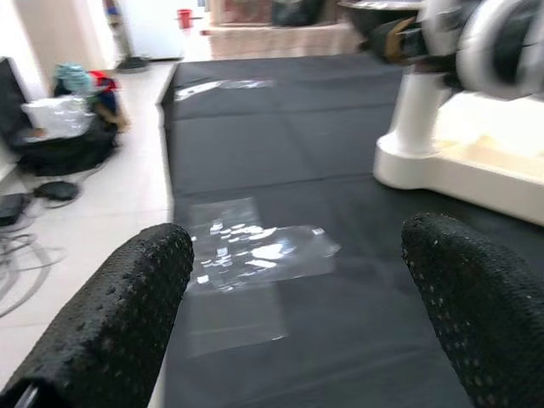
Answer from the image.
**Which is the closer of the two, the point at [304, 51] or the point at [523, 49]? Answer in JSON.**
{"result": "point at [523, 49]"}

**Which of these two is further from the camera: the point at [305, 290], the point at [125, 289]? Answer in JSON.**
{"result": "point at [305, 290]"}

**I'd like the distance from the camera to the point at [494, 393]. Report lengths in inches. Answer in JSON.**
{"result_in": 2.5}

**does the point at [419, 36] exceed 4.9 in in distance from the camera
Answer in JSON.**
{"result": true}

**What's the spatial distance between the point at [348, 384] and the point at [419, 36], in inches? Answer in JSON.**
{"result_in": 9.1}

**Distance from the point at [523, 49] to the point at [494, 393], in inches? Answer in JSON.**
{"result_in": 7.5}

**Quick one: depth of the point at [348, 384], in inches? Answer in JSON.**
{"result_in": 6.8}

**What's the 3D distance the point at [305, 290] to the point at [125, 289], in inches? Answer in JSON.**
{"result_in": 6.7}

